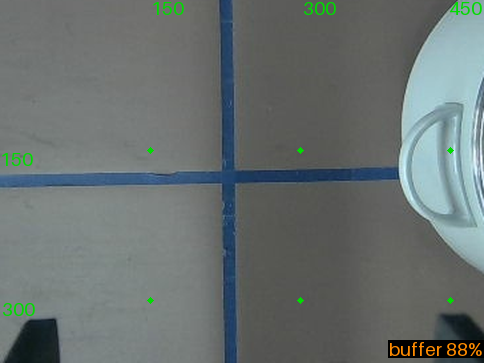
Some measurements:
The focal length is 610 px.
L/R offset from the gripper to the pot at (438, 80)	146 mm to the right
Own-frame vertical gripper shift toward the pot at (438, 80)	up
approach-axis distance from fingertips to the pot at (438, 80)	245 mm
